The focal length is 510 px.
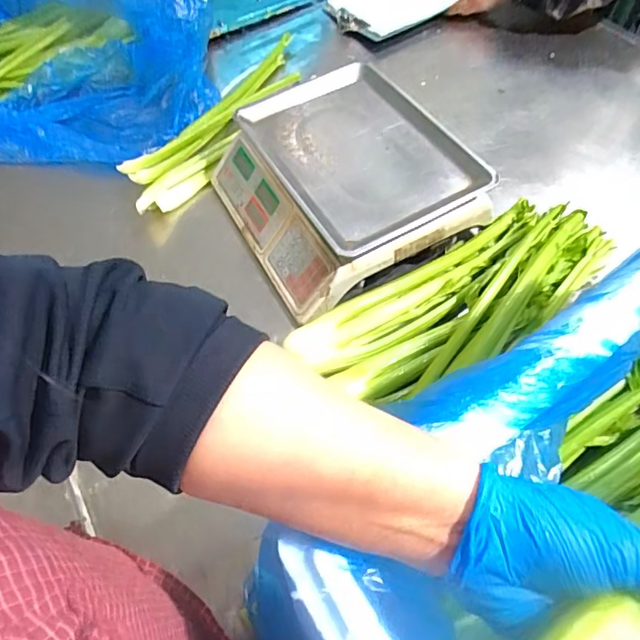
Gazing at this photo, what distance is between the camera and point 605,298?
35.8 cm

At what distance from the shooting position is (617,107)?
882 millimetres

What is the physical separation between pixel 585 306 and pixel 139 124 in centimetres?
82.7

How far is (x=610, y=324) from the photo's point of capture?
1.155ft

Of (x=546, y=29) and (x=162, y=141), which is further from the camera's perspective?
(x=546, y=29)

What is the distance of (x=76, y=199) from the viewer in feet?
3.018

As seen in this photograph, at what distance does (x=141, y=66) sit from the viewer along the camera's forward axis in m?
0.919

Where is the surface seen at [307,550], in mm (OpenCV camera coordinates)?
(-7, 123, 273)

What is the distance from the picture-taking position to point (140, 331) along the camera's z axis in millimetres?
240

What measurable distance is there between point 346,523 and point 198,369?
103 mm

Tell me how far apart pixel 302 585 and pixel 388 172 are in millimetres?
560

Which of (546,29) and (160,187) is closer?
(160,187)

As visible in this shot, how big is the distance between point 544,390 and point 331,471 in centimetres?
16.7

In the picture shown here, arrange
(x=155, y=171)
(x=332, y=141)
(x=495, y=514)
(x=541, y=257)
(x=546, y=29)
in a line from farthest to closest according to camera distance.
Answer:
(x=546, y=29) → (x=155, y=171) → (x=332, y=141) → (x=541, y=257) → (x=495, y=514)

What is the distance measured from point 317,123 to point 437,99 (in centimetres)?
29.0

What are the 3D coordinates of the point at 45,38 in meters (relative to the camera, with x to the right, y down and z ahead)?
(-0.540, -0.554, 1.003)

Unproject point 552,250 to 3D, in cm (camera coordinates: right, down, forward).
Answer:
(28.6, -8.5, 62.7)

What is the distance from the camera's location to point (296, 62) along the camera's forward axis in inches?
39.66

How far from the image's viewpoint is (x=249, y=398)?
24.6 cm

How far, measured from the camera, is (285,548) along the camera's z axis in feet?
0.906

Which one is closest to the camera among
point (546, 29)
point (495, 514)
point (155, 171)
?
point (495, 514)

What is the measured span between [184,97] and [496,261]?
592 millimetres
